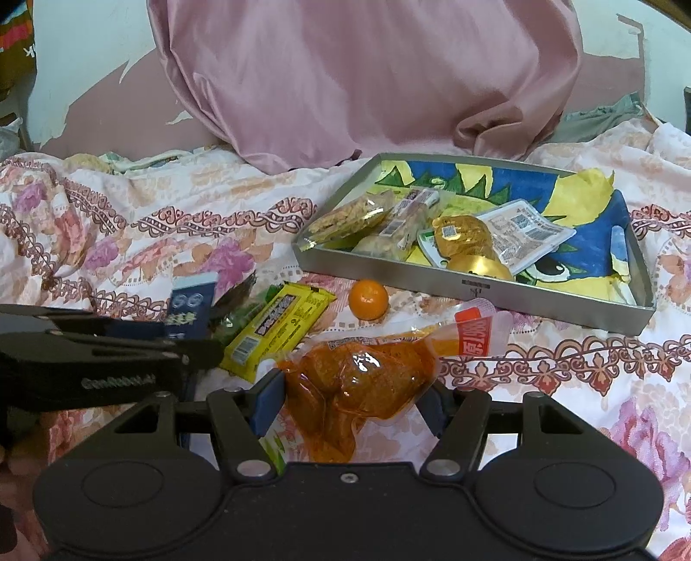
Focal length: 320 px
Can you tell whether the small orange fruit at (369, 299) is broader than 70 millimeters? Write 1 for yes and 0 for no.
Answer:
0
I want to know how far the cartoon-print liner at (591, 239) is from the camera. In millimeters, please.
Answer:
286 millimeters.
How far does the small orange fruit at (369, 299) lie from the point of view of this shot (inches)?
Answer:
10.4 inches.
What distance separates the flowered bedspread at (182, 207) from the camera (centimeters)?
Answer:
44.9 centimeters.
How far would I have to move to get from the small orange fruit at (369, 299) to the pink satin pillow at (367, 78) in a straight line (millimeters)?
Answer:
521 millimeters.
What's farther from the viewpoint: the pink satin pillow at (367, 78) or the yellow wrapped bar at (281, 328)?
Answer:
The pink satin pillow.
